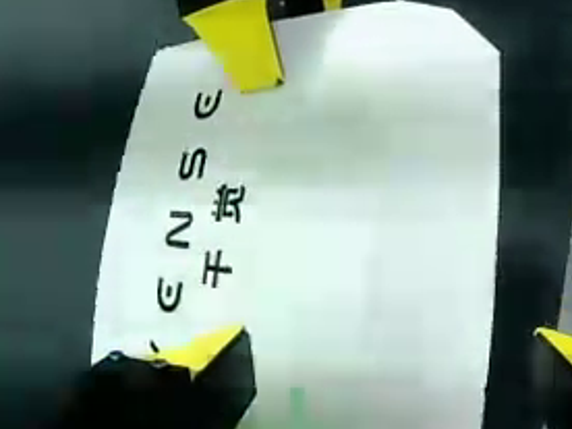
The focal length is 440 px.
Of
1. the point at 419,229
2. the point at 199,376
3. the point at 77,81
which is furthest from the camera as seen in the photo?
the point at 77,81

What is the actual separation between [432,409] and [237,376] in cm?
5.6

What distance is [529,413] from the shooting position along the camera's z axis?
192mm

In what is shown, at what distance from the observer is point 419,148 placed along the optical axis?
0.424 feet

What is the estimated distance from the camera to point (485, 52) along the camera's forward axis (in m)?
0.128

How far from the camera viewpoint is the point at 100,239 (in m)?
0.243

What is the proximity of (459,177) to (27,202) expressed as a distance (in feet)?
0.860

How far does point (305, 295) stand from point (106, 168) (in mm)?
171

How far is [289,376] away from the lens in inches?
5.25

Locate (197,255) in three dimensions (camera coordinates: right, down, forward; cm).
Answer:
(-3.3, 1.6, 16.3)

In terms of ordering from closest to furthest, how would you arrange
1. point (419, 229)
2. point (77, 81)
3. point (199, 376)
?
point (199, 376), point (419, 229), point (77, 81)

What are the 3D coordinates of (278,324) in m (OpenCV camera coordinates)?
(-0.003, 0.035, 0.139)

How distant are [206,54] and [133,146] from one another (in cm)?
5.7

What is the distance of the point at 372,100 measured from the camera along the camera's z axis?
0.458 ft

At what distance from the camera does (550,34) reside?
0.753 feet

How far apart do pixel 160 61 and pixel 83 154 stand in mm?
85

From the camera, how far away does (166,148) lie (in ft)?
0.621

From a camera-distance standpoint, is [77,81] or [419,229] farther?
[77,81]

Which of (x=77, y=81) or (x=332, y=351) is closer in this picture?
(x=332, y=351)

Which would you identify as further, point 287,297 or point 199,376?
point 287,297

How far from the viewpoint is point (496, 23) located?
9.24 inches

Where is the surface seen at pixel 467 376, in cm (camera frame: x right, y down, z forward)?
(4.9, 4.8, 11.1)

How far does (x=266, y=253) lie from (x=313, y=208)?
0.022 meters
